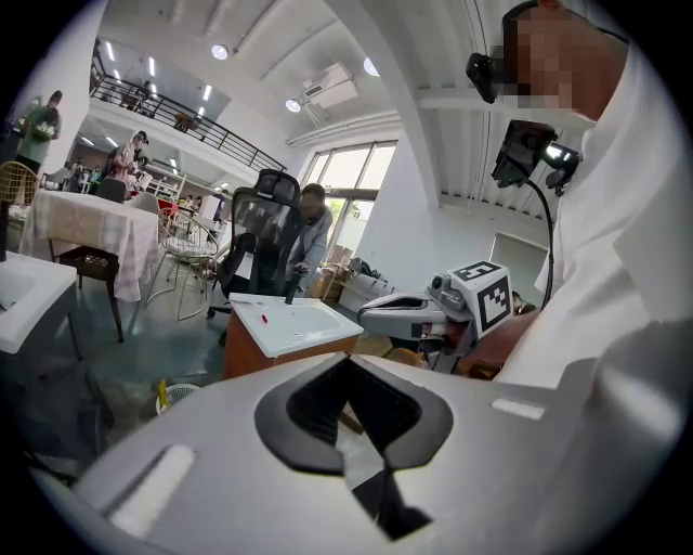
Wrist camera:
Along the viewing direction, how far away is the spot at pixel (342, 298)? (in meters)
3.40 meters.
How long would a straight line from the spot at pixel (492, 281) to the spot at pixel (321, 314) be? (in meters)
0.87 meters.
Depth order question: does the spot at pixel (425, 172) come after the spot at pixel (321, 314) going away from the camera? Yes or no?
Yes.
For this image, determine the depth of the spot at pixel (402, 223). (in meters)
3.12 meters.
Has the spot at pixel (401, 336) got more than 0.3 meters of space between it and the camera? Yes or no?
No.
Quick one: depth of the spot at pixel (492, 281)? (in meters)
0.14 meters.
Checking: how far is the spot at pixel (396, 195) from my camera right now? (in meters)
3.25 meters.
